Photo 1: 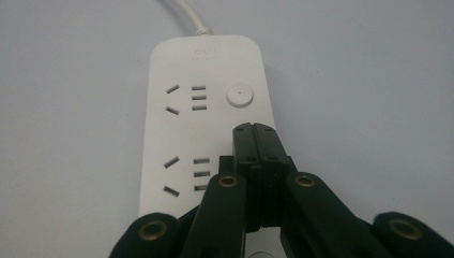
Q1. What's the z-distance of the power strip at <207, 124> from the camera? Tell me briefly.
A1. Estimated at 0.119 m.

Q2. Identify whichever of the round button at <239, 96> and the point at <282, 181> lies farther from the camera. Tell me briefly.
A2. The round button at <239, 96> lies farther out.

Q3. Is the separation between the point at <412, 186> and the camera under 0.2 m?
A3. yes

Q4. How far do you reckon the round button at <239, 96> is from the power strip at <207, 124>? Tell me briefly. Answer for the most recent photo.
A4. My estimate is 0.023 m.

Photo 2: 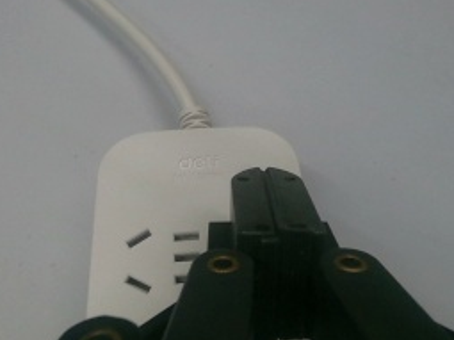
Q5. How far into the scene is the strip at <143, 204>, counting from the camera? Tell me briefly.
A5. Its depth is about 0.120 m.

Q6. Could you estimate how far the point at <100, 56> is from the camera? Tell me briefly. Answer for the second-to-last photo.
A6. It's about 0.175 m away.

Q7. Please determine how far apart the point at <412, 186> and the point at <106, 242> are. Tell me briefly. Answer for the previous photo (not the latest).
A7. ~0.179 m

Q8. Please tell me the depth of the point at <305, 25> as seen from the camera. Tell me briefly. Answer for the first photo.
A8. 0.196 m.

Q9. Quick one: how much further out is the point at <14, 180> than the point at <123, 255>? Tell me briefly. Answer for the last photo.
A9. by 0.044 m

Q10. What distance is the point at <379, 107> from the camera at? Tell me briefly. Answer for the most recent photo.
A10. 0.184 m.

